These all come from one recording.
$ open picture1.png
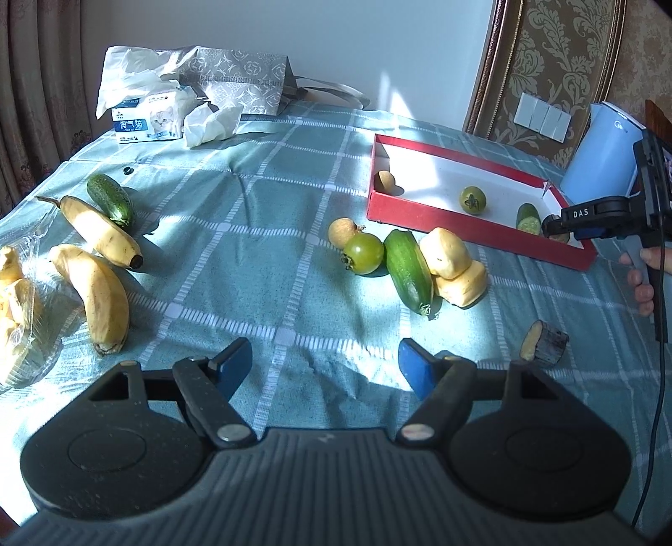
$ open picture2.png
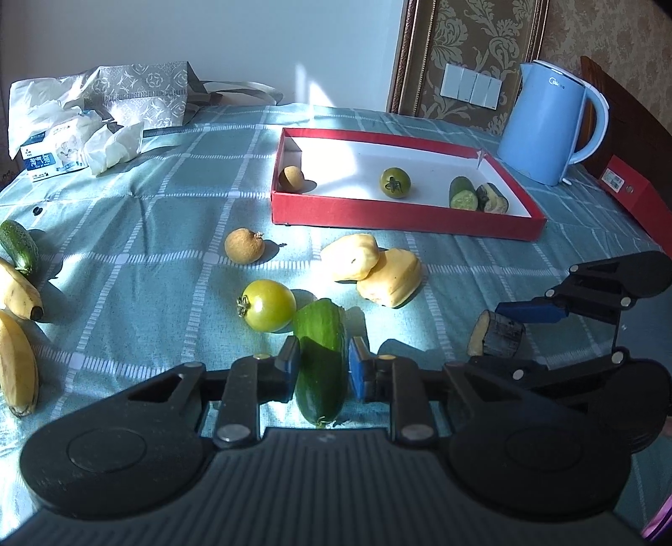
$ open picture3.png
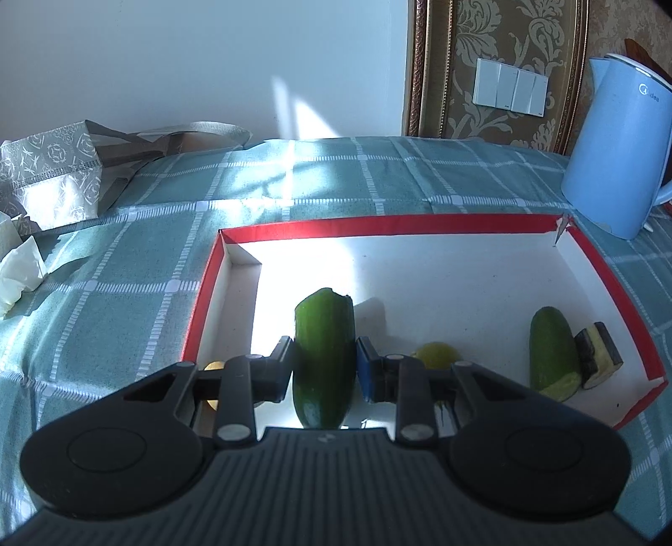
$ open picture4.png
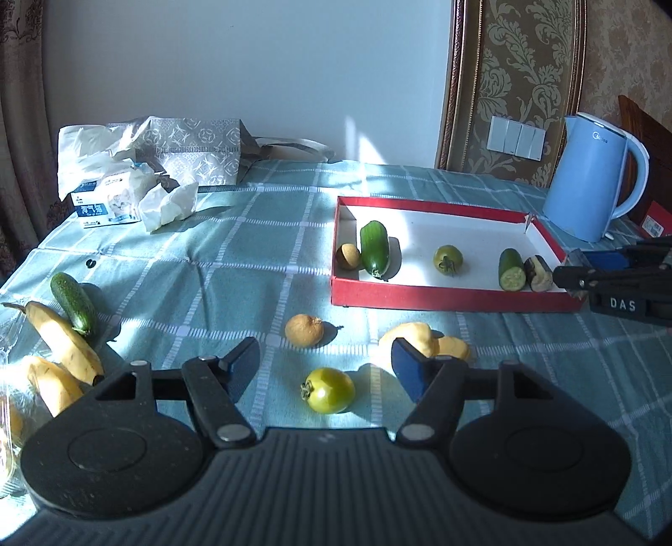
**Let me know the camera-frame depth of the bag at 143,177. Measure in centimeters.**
42.5

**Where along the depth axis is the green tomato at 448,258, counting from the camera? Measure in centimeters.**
32.0

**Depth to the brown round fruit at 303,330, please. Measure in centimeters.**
25.0

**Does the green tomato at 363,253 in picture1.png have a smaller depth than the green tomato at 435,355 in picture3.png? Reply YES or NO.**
NO

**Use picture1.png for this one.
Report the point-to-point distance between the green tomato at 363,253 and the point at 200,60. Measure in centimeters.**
49.5

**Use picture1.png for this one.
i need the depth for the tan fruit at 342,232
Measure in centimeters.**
27.3

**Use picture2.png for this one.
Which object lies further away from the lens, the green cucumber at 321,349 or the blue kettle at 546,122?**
blue kettle

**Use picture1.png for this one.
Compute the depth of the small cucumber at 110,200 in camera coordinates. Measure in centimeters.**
26.4

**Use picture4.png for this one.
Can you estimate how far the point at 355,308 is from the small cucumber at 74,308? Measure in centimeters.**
28.8

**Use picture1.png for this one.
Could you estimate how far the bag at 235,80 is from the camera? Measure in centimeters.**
48.2

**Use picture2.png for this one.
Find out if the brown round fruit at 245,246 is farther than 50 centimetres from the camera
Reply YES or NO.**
NO

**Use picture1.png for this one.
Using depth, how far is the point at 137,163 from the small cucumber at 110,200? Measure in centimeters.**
14.2

